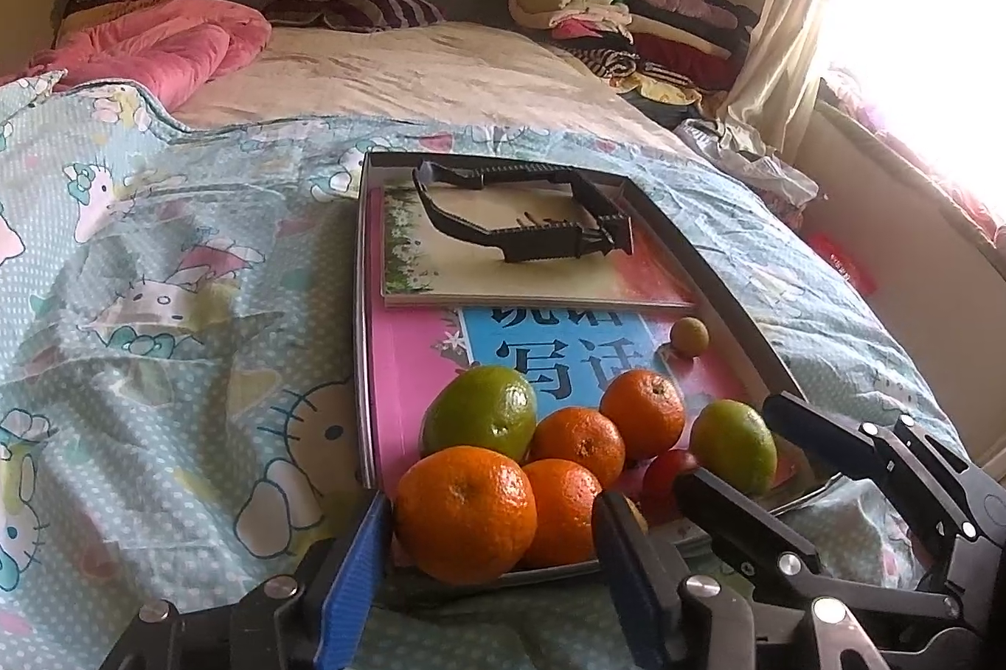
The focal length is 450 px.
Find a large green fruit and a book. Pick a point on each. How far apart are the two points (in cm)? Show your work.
Large green fruit: at (478, 412), depth ~ 15.4 cm
Book: at (471, 278), depth ~ 25.3 cm
Gap in the image plane ~ 6.9 cm
Depth gap = 25.3 - 15.4 = 9.9 cm
Distance = sqrt(gap in the image plane**2 + depth gap**2) = sqrt(6.9**2 + 9.9**2) = 12.1 cm
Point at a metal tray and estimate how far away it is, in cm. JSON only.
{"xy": [362, 337], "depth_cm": 18.3}
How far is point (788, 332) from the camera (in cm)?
30.2
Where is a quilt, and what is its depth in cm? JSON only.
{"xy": [132, 323], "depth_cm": 18.7}
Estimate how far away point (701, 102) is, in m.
1.427
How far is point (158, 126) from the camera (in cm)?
32.6
